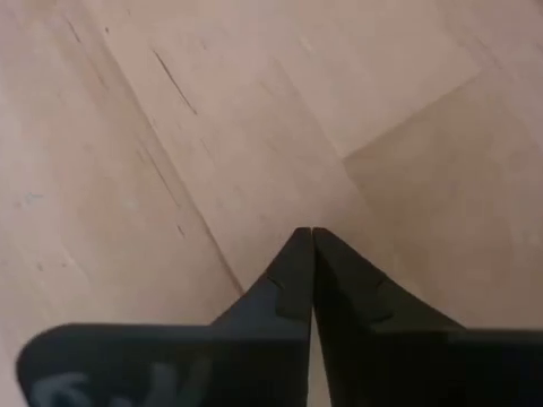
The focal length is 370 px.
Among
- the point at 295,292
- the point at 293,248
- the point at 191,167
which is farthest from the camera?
the point at 191,167

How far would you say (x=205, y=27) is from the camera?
0.358 feet

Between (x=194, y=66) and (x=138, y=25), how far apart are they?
2.3cm

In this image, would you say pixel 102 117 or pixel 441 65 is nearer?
pixel 441 65

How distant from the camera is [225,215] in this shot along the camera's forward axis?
0.357ft

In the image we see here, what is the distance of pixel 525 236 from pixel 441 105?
0.040 metres

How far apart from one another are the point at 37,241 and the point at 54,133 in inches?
1.44

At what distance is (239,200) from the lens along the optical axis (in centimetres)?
10.8

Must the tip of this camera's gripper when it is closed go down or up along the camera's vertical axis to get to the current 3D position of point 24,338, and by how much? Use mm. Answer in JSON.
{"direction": "down", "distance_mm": 27}

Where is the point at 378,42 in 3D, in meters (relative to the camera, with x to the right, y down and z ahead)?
(0.029, -0.043, 0.098)

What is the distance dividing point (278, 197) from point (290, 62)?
0.038 meters

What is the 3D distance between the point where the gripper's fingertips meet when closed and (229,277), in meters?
0.026

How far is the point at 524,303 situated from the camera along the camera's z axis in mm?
90

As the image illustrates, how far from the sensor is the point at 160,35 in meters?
0.113

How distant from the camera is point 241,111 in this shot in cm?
10.7

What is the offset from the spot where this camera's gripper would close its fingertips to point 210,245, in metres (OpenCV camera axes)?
(-0.032, -0.006, 0.001)

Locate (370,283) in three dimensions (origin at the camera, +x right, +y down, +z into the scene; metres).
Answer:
(0.019, 0.015, 0.070)

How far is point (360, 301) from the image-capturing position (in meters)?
0.064

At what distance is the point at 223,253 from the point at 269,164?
30mm

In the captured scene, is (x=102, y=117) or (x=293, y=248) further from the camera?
(x=102, y=117)

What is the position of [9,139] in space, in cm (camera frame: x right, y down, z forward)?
(-8.9, -2.2, 12.7)

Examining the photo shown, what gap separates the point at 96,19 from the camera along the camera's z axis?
0.118m

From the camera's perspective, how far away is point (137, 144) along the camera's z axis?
115mm

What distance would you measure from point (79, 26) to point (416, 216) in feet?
0.393

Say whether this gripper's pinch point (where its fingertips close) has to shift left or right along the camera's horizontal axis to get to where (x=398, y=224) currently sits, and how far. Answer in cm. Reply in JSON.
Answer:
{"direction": "right", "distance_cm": 2.0}

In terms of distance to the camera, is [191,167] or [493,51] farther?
[191,167]

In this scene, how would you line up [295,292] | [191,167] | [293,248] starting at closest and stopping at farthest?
[295,292]
[293,248]
[191,167]
